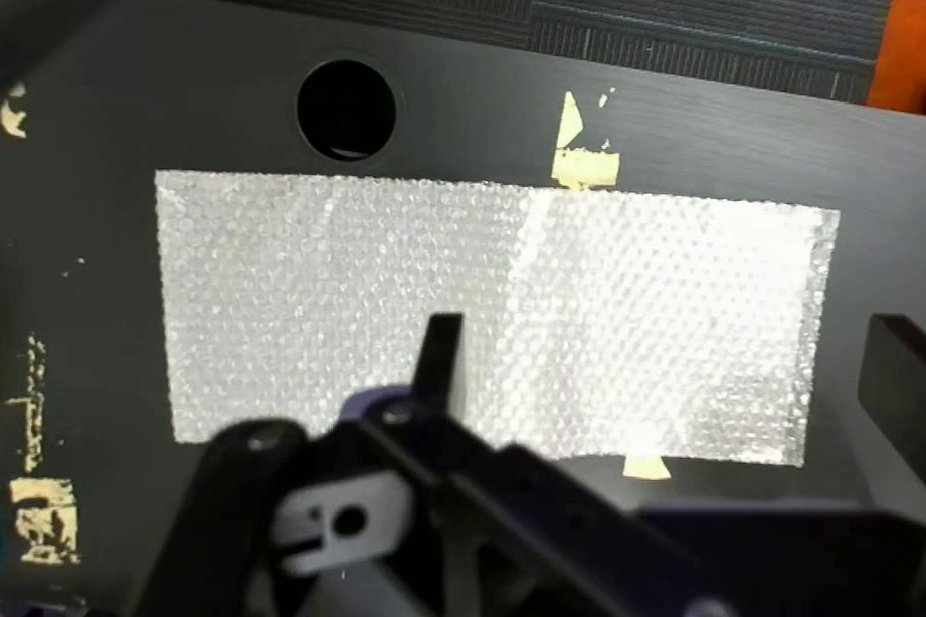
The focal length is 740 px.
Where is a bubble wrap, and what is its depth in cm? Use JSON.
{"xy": [635, 298], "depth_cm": 58.7}
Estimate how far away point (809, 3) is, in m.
1.34
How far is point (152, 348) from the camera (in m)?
0.58
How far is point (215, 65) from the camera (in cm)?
53.6
